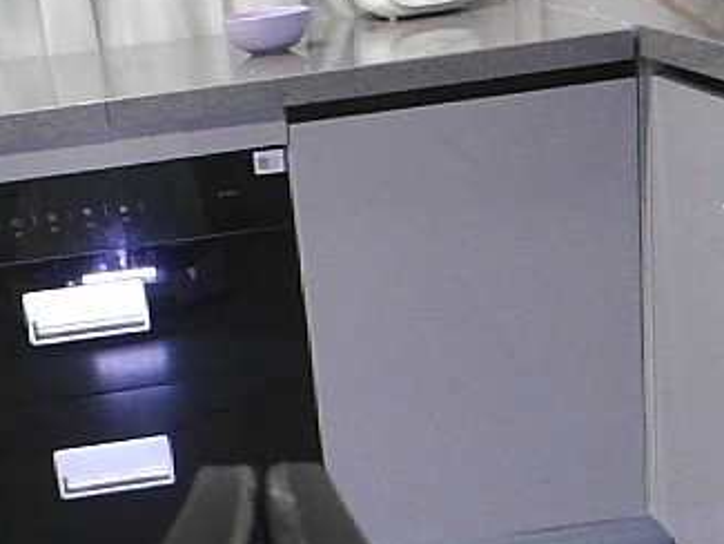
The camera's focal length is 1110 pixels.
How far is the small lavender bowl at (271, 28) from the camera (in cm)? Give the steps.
Actual span ≈ 11.6 cm
Edge pixels: (226, 28), (306, 28)
Span in pixels = 306 - 226 = 80 px
Distance from the camera = focal length × actual span / span in pixels = 1110 × 11.6 / 80 = 160.9 cm
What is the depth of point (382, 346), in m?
1.550
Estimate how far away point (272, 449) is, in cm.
159.4
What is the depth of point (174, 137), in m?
1.438
